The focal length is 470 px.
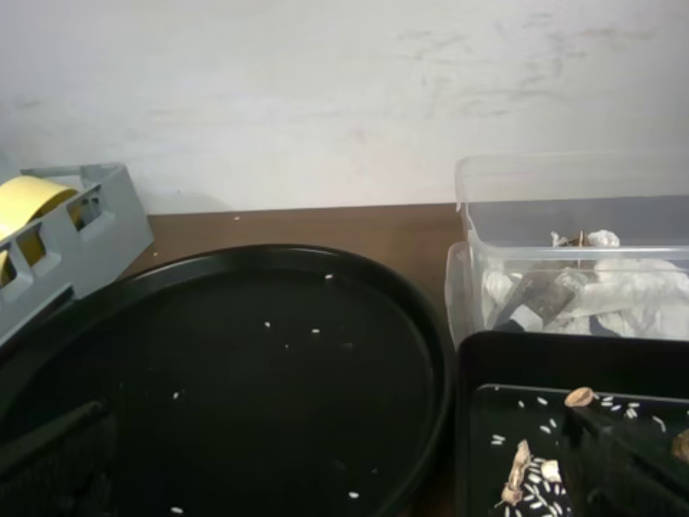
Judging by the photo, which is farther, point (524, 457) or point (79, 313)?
point (79, 313)

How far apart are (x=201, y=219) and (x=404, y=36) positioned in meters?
0.356

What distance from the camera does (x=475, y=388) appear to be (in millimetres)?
325

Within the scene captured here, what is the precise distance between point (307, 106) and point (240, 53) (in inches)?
3.98

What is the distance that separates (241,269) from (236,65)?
10.09 inches

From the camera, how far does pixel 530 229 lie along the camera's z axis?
0.489m

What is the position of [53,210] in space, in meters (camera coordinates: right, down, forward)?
(-0.278, -0.046, 0.437)

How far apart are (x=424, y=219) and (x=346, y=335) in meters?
0.241

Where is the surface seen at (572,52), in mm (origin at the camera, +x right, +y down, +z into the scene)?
(247, -224, 508)

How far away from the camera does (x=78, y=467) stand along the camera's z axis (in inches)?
3.18

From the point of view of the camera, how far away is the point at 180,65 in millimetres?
573

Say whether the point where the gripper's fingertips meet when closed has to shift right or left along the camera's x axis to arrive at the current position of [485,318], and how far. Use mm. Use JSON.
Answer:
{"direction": "right", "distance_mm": 99}

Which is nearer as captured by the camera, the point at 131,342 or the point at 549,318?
the point at 549,318

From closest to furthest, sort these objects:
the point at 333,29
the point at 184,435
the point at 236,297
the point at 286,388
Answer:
the point at 184,435 < the point at 286,388 < the point at 236,297 < the point at 333,29

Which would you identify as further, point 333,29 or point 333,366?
point 333,29

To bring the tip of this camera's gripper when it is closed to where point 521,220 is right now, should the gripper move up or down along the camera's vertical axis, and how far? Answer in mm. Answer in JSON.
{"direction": "up", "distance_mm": 75}

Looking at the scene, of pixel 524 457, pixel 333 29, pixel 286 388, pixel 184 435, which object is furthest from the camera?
pixel 333 29

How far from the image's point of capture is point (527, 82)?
1.736 feet

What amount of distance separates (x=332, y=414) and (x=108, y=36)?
21.17 inches

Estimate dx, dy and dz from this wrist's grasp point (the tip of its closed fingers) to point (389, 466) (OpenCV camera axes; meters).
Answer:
(0.029, 0.089, 0.183)

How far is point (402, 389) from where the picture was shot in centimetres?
33.0

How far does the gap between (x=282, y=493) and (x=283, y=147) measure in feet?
1.445

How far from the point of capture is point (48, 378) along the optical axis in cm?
37.8

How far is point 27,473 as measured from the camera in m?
0.068

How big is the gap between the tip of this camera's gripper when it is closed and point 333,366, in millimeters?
268

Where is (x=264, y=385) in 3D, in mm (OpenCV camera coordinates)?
(-60, 95, 349)

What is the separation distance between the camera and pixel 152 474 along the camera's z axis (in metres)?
0.288
